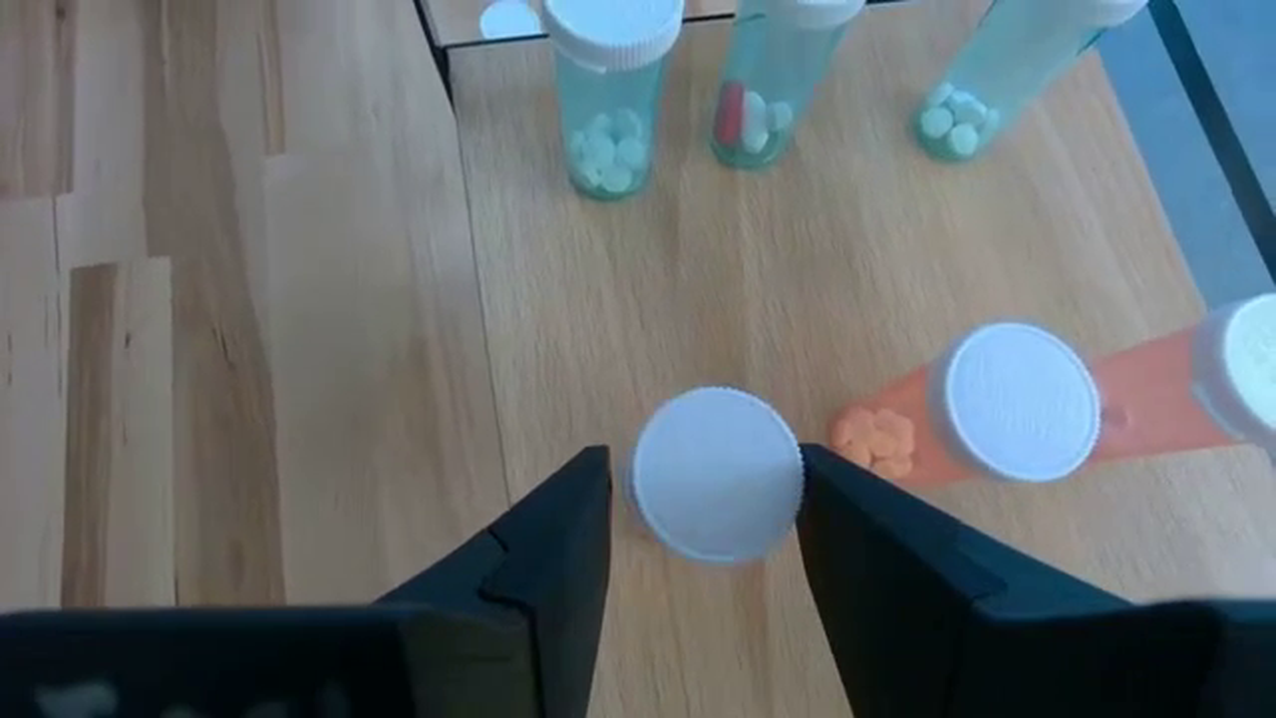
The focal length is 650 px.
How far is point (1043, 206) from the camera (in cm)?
18.4
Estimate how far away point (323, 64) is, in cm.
34.3
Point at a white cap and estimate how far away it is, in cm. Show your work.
Location: (714, 471)
Opposite edges: (704, 561), (729, 389)
Span in the image = sqrt((729 - 704)**2 + (561 - 389)**2) = 174 px
Real span ~ 2.6 cm
Depth = focal length * real span / span in the image = 650 * 2.6 / 174 = 9.7 cm
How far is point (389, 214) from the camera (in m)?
0.325
